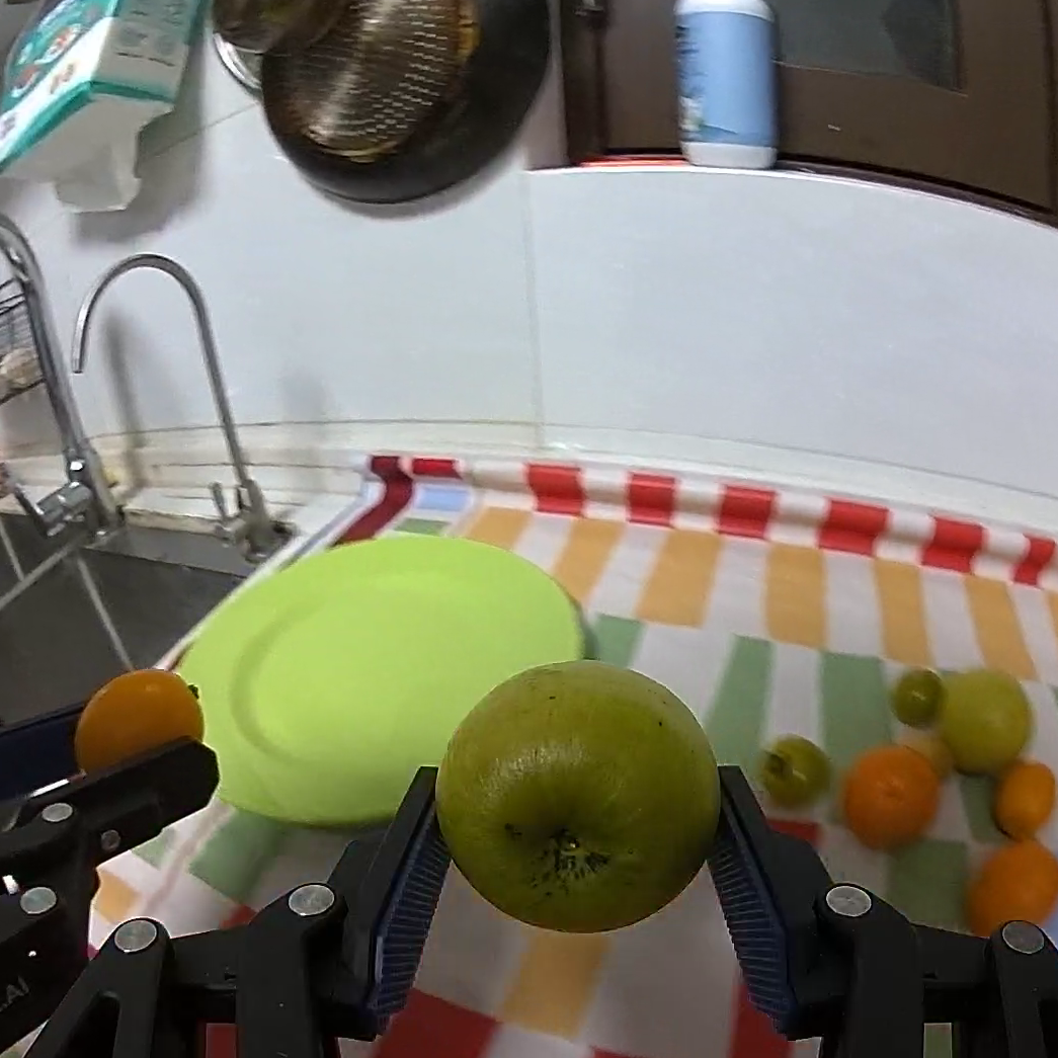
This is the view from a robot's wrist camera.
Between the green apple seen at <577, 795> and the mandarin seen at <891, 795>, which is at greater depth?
The mandarin is the farther one.
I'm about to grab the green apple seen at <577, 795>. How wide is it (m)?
Maybe 0.047 metres.
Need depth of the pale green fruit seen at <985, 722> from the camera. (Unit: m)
Somewhere near 0.225 metres.
